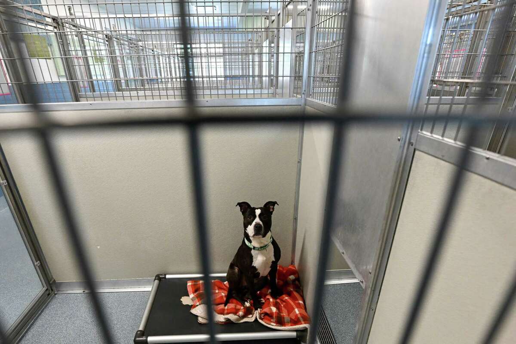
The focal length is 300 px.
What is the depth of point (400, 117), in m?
0.57
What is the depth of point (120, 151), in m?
1.79
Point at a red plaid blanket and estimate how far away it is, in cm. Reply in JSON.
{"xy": [270, 309], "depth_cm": 174.7}
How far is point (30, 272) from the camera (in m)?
1.95
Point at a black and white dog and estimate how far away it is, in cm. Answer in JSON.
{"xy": [254, 256], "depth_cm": 173.5}
